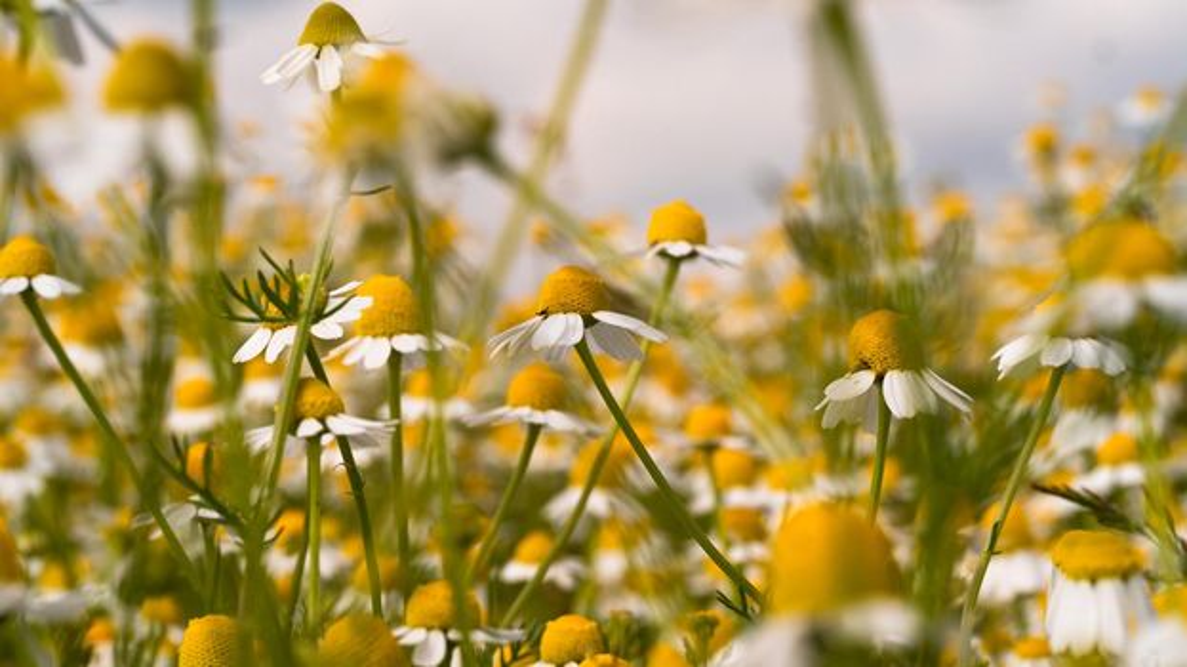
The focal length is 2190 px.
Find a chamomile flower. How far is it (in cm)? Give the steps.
Pixel: (576, 321)
Opposite edges: (490, 340), (662, 332)
Apparent span = √((662 - 490)² + (340 - 332)²) = 172 px
Actual span ≈ 1.9 cm
Distance = focal length · actual span / apparent span = 2190 · 1.9 / 172 = 24.2 cm
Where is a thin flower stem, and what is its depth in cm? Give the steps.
Pixel: (597, 462)
Opposite edges: (509, 626), (677, 260)
Apparent span = √((677 - 509)² + (626 - 260)²) = 403 px
Actual span ≈ 5.1 cm
Distance = focal length · actual span / apparent span = 2190 · 5.1 / 403 = 27.7 cm
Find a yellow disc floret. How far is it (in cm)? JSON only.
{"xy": [829, 561], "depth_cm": 16.6}
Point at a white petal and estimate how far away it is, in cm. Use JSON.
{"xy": [631, 324], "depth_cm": 24.0}
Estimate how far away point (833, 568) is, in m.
0.165
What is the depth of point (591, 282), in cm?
24.7
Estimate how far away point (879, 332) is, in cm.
22.6
